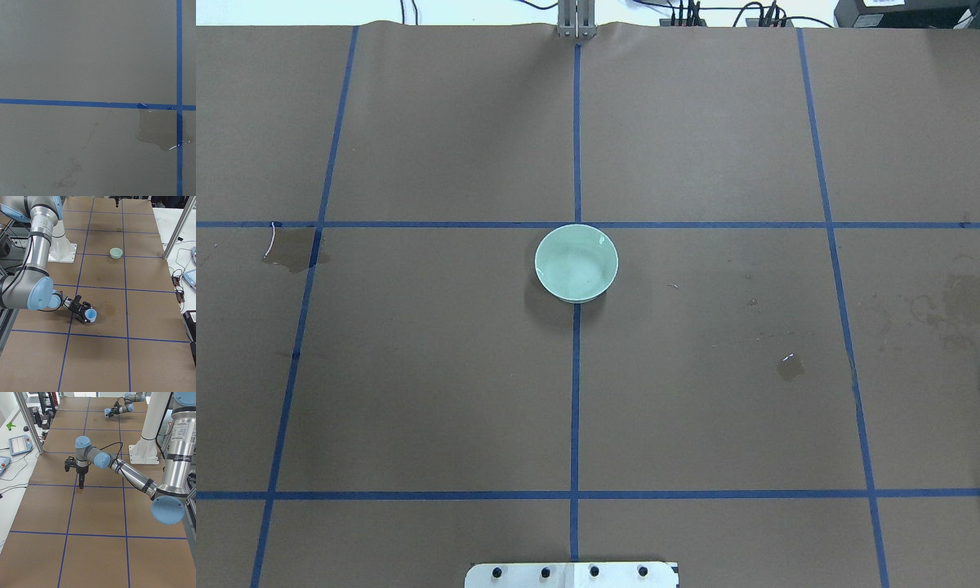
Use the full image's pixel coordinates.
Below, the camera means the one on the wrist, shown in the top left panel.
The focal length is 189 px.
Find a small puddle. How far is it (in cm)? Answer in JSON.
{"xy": [160, 131], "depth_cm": 35.5}
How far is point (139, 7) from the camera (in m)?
0.38
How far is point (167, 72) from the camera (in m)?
0.36
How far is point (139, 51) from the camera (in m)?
0.37
